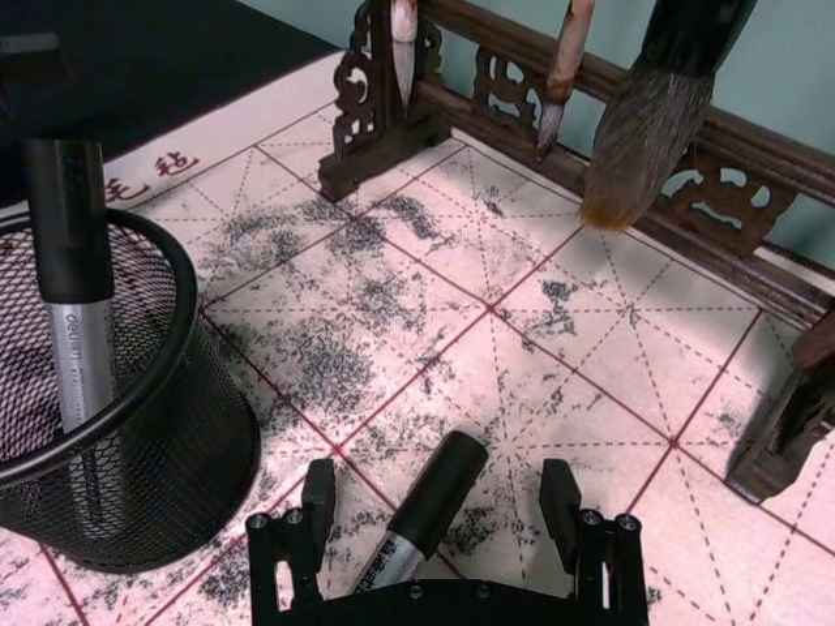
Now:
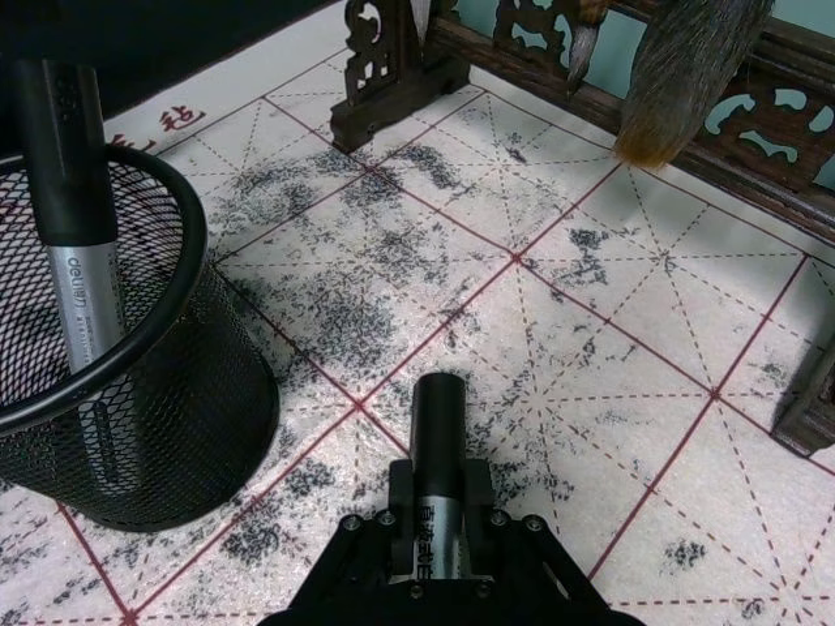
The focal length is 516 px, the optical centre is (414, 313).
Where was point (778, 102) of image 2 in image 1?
[723, 179]
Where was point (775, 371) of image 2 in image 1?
[730, 420]
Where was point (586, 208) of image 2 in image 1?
[558, 260]
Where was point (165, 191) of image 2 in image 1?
[159, 253]
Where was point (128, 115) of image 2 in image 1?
[125, 159]
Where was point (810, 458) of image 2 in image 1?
[761, 505]
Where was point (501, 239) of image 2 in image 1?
[477, 289]
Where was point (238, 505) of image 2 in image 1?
[217, 547]
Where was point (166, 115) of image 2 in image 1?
[161, 160]
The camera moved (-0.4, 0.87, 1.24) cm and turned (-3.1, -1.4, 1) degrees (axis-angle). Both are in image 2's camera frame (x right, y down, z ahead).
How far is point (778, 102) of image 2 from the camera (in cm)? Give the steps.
In image 1: (723, 179)
Lens distortion: small
Corrected for the turn = (723, 179) rotated by (3.1, 1.4, -1) degrees = (743, 141)
Parallax in y = 141 - 102 = 39 px
Pixels from centre = 141 - 313 = -172 px
Depth = (focal length * move down - pixels from centre * move ahead) / parallax = (516 * 0.87 - (-172) * 1.24) / 39 = (448.92 - (-213.28)) / 39 = 662.2 / 39 = 17.0 cm
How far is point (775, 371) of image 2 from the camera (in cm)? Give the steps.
In image 1: (730, 420)
Lens distortion: small
Corrected for the turn = (730, 420) rotated by (3.1, 1.4, -1) degrees = (746, 387)
Parallax in x = 746 - 775 = -29 px
Pixels from centre = 746 - 414 = 332 px
Depth = (focal length * move right - pixels from centre * move ahead) / parallax = (516 * (-0.4) - 332 * 1.24) / (-29) = (-206.4 - 411.68) / (-29) = -618.08 / (-29) = 21.3 cm
